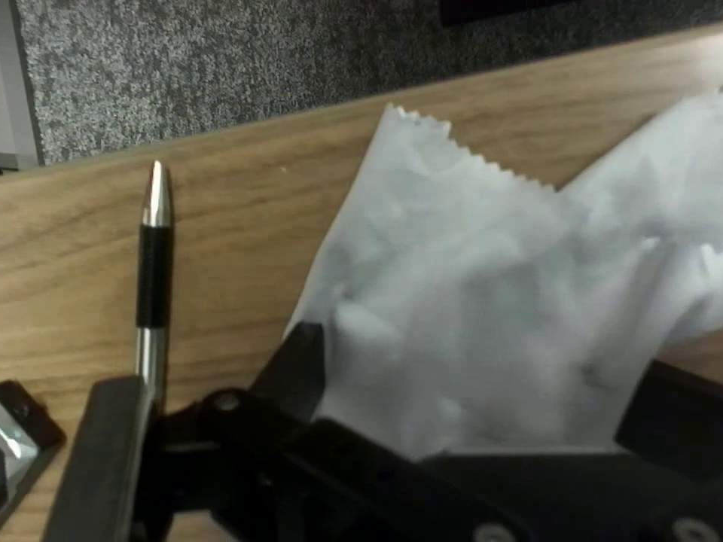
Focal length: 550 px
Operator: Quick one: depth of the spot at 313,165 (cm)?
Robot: 15.9cm
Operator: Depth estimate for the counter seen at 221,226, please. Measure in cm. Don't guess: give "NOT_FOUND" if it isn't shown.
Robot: 16.9cm
